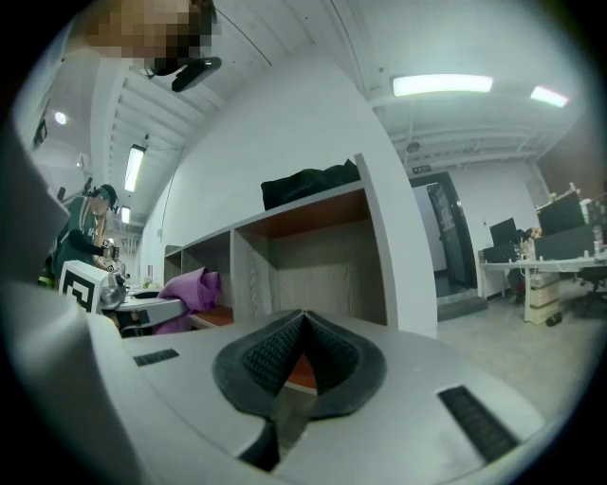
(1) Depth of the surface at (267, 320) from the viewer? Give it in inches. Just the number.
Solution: 3.3
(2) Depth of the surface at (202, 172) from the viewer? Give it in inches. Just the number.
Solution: 30.9
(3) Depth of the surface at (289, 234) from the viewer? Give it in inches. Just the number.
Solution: 14.1
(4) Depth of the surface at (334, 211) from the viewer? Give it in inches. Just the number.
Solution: 9.2
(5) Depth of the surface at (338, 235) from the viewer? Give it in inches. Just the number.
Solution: 12.1
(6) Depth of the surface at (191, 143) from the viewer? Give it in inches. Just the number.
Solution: 50.2
